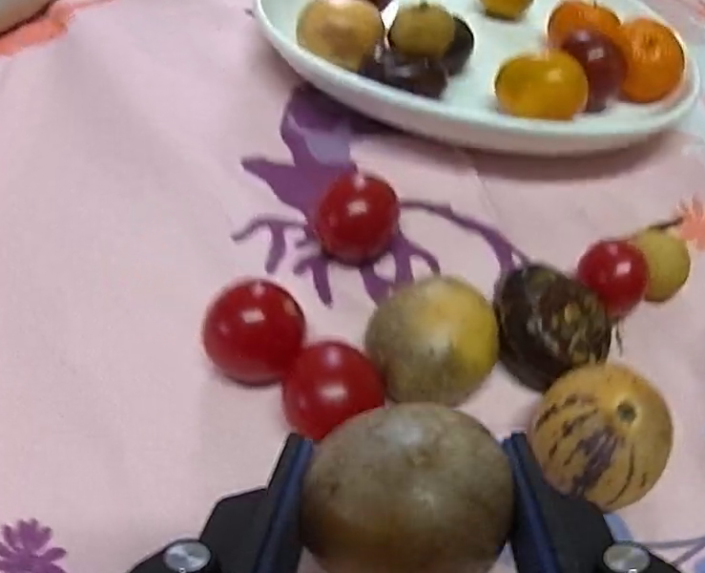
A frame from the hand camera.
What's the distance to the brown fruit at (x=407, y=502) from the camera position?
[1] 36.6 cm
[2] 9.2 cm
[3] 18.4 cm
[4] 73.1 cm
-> 2
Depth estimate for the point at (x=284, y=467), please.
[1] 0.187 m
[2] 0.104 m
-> 2
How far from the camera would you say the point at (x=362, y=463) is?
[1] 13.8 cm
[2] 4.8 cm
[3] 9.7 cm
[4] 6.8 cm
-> 3
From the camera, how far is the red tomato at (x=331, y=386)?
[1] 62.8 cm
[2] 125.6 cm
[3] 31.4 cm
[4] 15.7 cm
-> 4
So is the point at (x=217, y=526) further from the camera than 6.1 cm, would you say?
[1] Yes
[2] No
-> 1
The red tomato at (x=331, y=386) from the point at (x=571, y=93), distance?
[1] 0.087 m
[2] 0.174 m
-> 2
